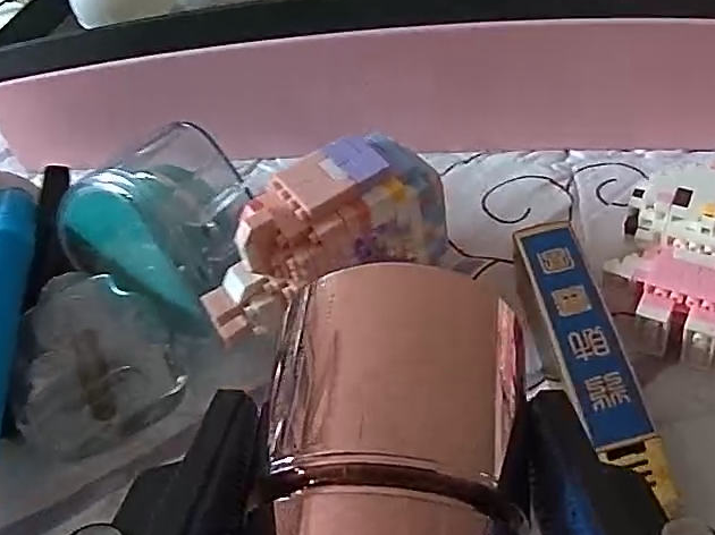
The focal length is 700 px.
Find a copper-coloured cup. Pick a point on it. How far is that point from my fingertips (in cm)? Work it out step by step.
Where the fingertips would meet: pixel (390, 429), depth ≈ 12.9 cm
Copper-coloured cup: pixel (388, 526), depth ≈ 8.8 cm
Forward = object depth - fingertip depth = 8.8 - 12.9 = -4.1 cm
Right of the fingertips ≈ -0.1 cm
Down from the fingertips ≈ 0.2 cm
Distance = √(forward² + right² + down²) = √((-4.1)² + (-0.1)² + 0.2²) = 4.1 cm
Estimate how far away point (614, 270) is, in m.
0.156
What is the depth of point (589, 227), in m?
0.186
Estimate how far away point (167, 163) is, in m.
0.169
